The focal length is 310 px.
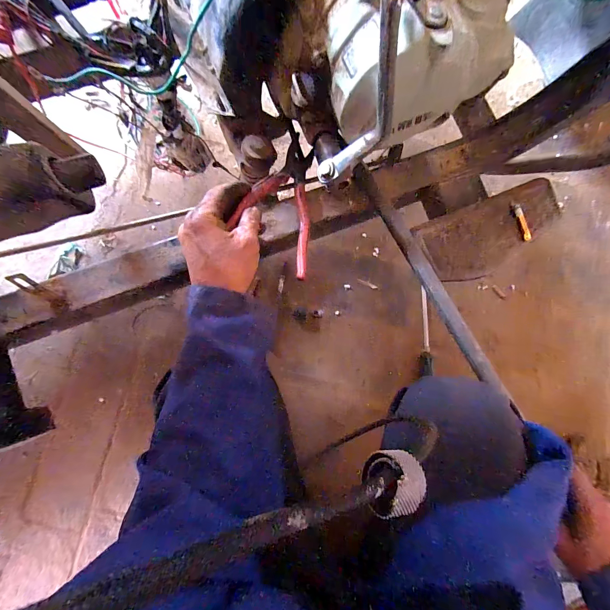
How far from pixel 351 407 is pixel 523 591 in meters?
0.38

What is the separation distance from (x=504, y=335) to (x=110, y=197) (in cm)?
89.5

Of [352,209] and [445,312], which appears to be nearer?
[445,312]

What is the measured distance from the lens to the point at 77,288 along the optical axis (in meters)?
0.36

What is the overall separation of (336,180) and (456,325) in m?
0.21

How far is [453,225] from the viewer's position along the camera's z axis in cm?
40.2

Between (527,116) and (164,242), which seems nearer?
(164,242)

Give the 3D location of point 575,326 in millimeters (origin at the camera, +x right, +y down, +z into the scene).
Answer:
(611, 49, 696)

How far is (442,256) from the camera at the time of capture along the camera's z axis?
1.278ft

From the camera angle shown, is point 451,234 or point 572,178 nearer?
point 451,234

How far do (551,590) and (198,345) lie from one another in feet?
1.19

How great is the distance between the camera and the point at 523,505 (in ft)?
0.91

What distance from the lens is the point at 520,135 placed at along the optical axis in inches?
17.15

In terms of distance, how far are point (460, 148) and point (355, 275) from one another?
0.30 metres

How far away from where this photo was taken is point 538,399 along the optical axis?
0.68m

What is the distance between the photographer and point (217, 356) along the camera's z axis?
287mm

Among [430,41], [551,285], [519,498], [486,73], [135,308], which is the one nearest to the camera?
[430,41]

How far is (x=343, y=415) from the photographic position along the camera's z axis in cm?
61.4

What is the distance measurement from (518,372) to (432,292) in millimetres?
481

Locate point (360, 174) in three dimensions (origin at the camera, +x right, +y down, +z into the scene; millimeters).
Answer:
(71, -168, 396)

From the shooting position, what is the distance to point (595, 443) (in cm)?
68.9

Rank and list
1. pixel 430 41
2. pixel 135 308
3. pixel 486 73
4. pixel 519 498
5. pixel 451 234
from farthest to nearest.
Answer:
1. pixel 135 308
2. pixel 451 234
3. pixel 486 73
4. pixel 519 498
5. pixel 430 41

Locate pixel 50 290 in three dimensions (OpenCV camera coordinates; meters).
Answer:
(-0.288, -0.016, 0.350)
